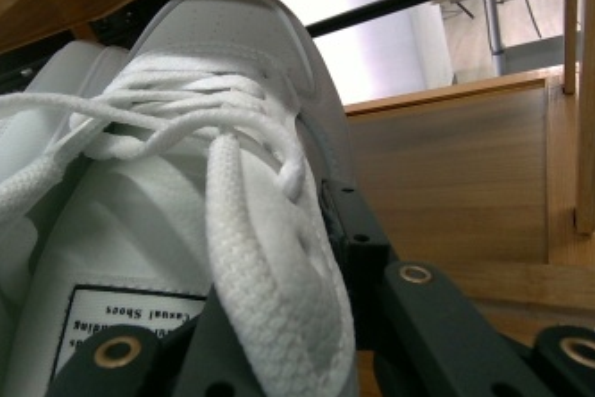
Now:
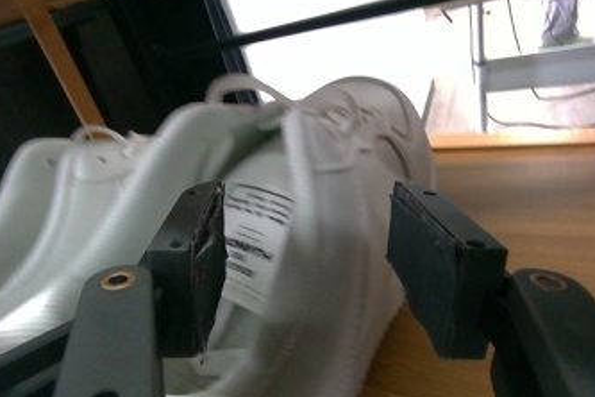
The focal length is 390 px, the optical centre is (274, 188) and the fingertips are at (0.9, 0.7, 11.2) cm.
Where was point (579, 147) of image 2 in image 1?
[529, 84]
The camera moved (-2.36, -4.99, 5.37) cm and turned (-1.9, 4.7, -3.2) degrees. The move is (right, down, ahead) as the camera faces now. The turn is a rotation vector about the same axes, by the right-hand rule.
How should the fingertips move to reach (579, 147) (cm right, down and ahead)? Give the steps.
Match in image 1: (529, 84)
Lens distortion: small
With the camera's turn undone = (529, 84) rotated by (1.9, -4.7, 3.2) degrees = (493, 88)
Parallax in x = 493 - 579 = -86 px
Pixels from centre = 493 - 274 = 219 px
Depth = (focal length × move right - pixels from centre × move ahead) / parallax = (390 × (-2.36) - 219 × 5.37) / (-86) = (-920.4 - 1176.03) / (-86) = -2096.43 / (-86) = 24.4 cm
Right of the camera ≈ 19.3 cm
Down from the camera ≈ -2.6 cm
From the fingertips = (right, down, depth) - fingertips = (19.3, -2.6, 24.4) - (0.9, 0.7, 11.2) = (18.4, -3.3, 13.2) cm
If I closed now, would that point be between the fingertips? no
